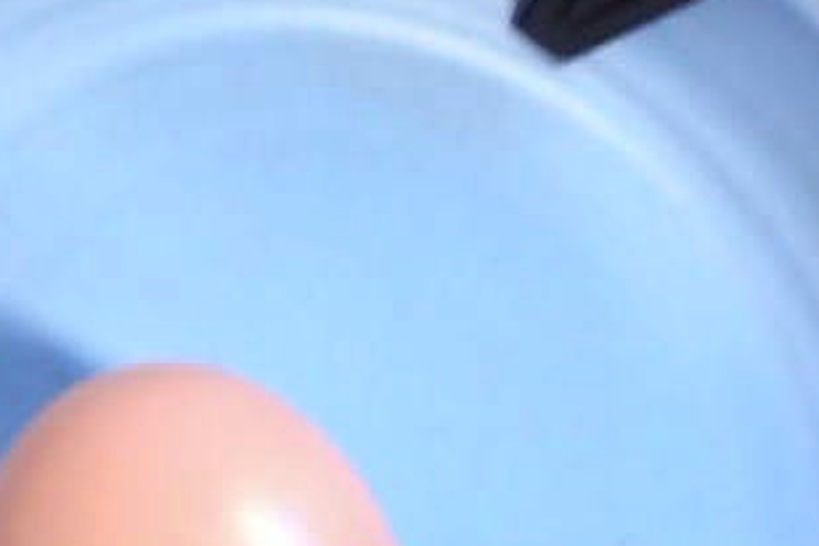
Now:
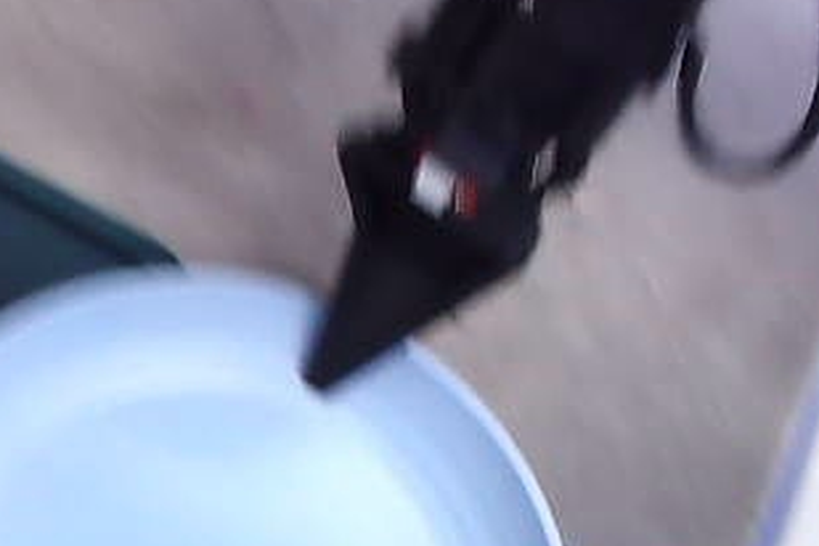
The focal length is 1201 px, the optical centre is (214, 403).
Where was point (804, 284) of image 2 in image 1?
out of view
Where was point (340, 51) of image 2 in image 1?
out of view
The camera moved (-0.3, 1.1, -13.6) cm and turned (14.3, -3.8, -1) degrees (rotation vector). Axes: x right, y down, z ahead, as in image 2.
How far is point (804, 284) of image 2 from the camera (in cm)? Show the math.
Match in image 1: out of view, so can't triangulate
Depth: about 48.6 cm
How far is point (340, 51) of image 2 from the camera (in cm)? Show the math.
Match in image 1: out of view, so can't triangulate
Depth: about 53.5 cm
